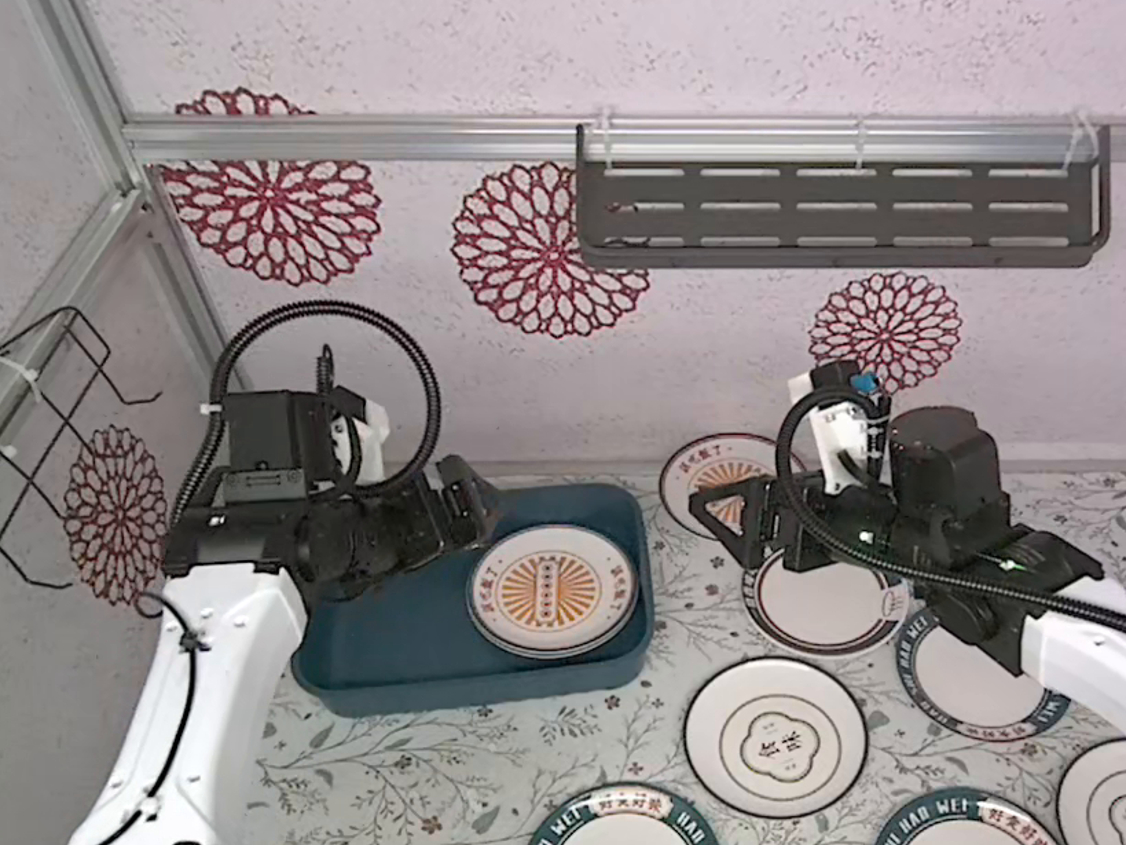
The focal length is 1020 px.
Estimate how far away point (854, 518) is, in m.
0.71
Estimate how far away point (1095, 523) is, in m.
1.20
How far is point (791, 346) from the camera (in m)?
1.17
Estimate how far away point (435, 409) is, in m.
0.69
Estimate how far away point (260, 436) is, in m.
0.63
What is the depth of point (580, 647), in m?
1.05
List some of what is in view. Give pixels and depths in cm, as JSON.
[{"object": "white plate cloud emblem", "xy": [770, 738], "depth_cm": 100.4}]
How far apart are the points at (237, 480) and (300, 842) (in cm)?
43.9
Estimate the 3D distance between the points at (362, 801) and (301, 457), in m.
0.43
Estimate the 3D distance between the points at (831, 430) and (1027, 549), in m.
0.17
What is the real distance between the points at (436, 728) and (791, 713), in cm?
35.4
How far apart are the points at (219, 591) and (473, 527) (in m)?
0.22
